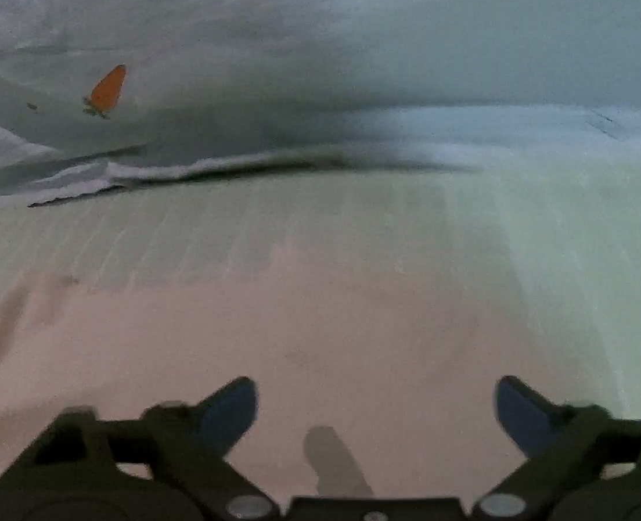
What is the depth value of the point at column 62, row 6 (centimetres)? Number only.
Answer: 25.6
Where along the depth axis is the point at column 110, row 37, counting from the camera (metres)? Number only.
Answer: 0.277
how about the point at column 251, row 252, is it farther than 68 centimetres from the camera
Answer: No.
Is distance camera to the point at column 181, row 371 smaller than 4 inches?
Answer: No.
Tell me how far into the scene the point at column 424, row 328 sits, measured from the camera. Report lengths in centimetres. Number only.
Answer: 21.5
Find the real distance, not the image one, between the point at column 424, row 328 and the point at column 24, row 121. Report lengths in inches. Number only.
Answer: 16.9
